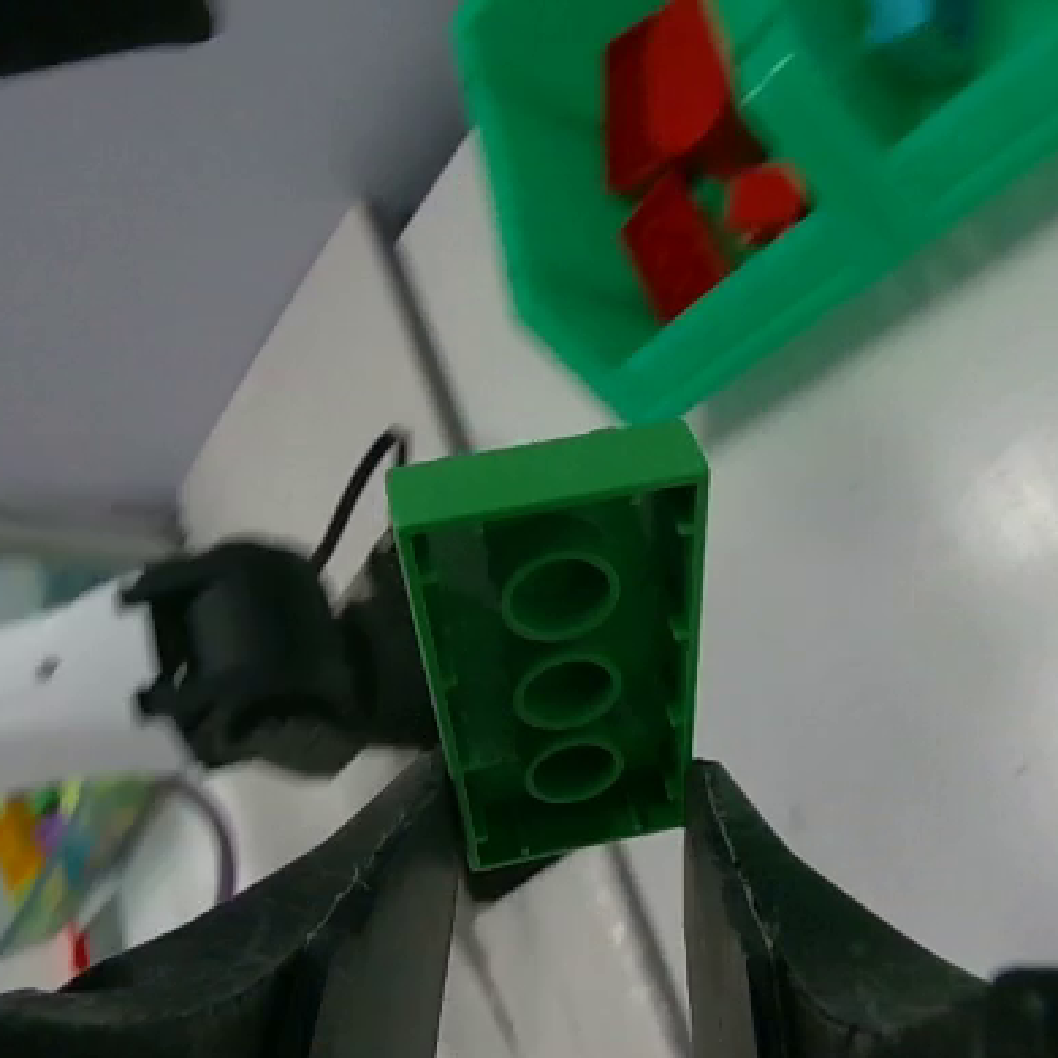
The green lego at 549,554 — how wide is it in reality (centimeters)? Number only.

3.1

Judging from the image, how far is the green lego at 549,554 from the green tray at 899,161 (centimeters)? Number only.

24.6

